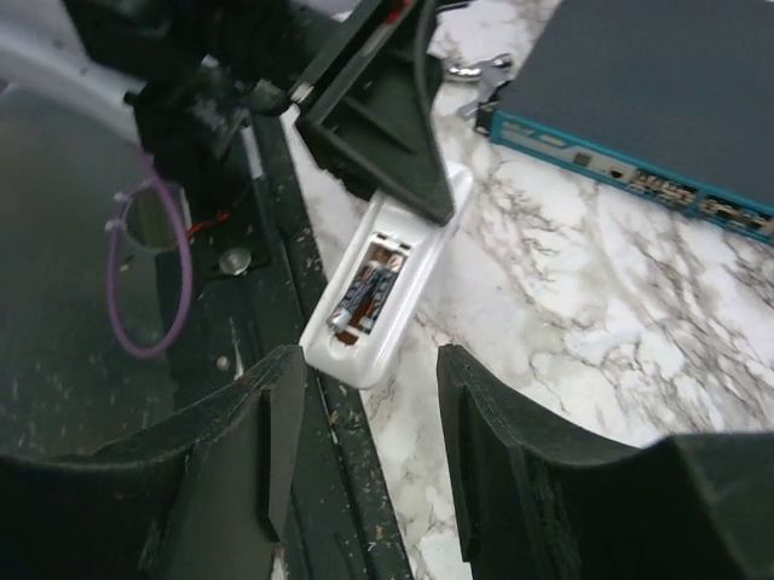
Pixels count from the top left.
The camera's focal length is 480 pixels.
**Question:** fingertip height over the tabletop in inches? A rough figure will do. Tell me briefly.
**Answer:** To bring its tips level with the tabletop, the hand must descend 10 in.

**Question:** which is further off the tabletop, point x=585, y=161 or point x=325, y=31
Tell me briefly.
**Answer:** The one that's higher is point x=325, y=31.

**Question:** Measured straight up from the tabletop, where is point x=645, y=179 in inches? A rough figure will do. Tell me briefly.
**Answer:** Measured up from the tabletop, point x=645, y=179 is at 1 in.

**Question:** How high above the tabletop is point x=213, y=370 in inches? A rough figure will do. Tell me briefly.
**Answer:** Measured up from the tabletop, point x=213, y=370 is at 0 in.

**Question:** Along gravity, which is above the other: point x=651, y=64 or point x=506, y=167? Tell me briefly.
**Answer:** Of point x=651, y=64 and point x=506, y=167, point x=651, y=64 is higher.

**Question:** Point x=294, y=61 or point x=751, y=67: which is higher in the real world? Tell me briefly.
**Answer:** The one that's higher is point x=294, y=61.

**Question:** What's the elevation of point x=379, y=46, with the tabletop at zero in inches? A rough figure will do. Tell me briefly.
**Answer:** Relative to the tabletop, the height of point x=379, y=46 is 9 in.

